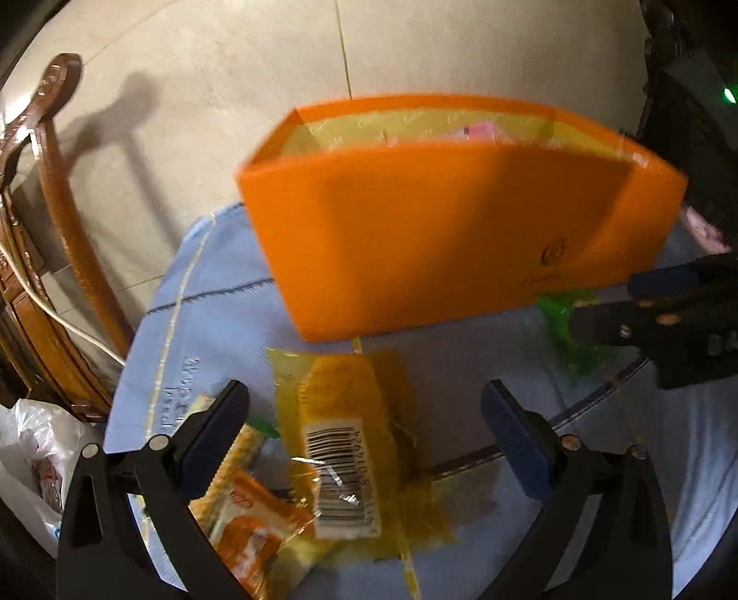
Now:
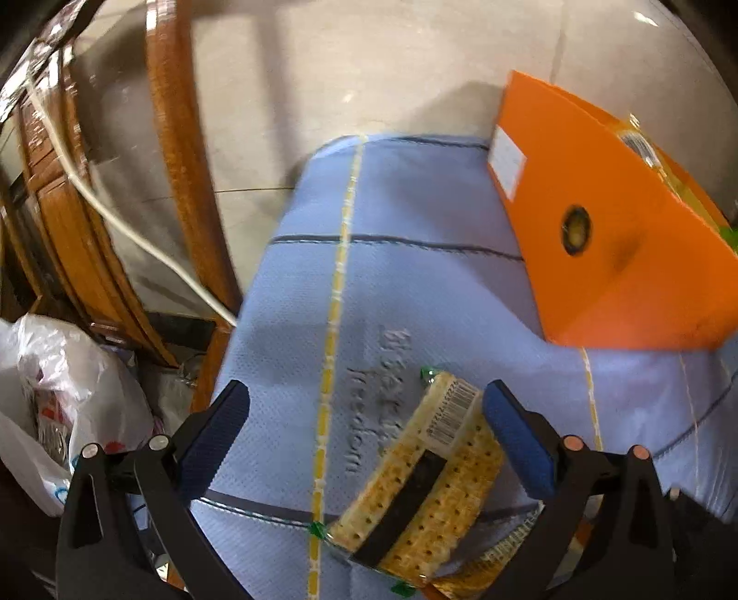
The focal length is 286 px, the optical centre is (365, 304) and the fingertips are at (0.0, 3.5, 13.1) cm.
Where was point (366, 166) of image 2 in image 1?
[211, 238]
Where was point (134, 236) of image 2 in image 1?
[78, 332]
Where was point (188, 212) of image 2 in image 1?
[98, 306]
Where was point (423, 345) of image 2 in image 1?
[206, 364]
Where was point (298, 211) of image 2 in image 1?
[161, 289]
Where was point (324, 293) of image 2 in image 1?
[161, 344]
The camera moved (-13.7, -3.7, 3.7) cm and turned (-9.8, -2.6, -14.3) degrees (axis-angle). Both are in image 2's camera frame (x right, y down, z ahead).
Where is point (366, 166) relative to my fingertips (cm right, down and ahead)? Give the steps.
Match in image 1: (211, 238)
Lens distortion: too large to triangulate
Depth ≈ 23.9 cm
Right of the camera ≈ 0.2 cm
Down from the camera ≈ -12.6 cm
Offset = (right, down, depth) − fingertips = (0.2, -12.6, 23.9) − (0.0, 3.5, 13.1) = (0.2, -16.1, 10.8) cm
Between the fingers? no
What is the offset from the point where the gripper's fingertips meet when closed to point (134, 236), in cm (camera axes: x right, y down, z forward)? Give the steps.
Match in image 1: (78, 332)
Lens distortion: too large to triangulate
Depth ≈ 16.2 cm
Right of the camera ≈ -17.8 cm
Down from the camera ≈ -5.3 cm
Offset = (right, down, depth) − fingertips = (-17.8, -5.3, 16.2) − (0.0, 3.5, 13.1) = (-17.8, -8.8, 3.1) cm
Between the fingers? no
